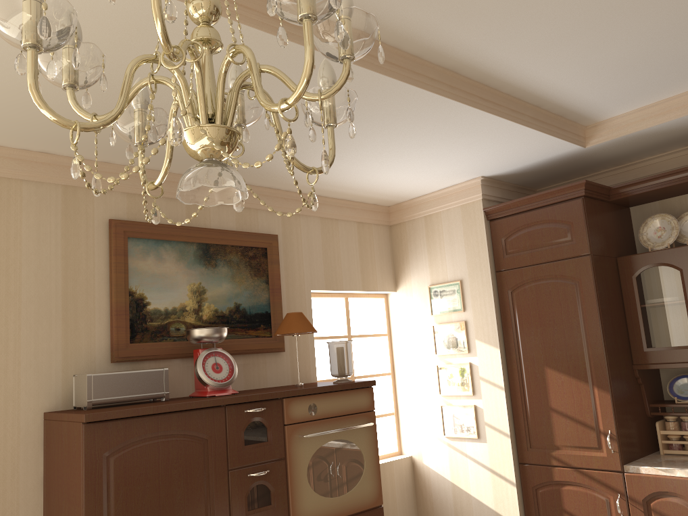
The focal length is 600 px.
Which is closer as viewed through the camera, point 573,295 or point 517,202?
point 573,295

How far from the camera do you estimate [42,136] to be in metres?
2.55

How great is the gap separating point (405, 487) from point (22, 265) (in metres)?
2.66

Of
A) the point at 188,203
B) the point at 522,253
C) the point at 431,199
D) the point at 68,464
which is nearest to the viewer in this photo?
the point at 188,203

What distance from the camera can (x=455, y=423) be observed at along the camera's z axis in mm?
3746

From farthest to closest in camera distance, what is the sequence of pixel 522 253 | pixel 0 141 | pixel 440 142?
pixel 522 253, pixel 440 142, pixel 0 141

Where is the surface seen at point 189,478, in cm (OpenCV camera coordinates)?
(-63, 90, 246)

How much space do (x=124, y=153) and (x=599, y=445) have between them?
279 cm

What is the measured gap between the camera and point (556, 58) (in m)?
2.43

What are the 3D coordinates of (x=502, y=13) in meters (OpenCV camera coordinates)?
(0.55, -0.84, 2.07)

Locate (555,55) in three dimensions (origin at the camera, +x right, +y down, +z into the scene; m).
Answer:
(0.84, -0.81, 2.40)

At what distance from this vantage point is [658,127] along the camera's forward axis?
303cm

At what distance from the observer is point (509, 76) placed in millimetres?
2558

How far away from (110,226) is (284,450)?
135 cm

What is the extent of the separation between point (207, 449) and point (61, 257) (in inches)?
43.2

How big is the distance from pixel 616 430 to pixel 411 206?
1.86 meters

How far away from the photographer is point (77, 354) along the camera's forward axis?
271cm

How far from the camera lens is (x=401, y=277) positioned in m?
4.15

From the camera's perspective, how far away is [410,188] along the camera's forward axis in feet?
12.4

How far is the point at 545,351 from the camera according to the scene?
11.0ft

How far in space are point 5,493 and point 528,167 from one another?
122 inches

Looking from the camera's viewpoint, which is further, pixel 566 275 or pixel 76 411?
pixel 566 275

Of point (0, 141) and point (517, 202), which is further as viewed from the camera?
point (517, 202)
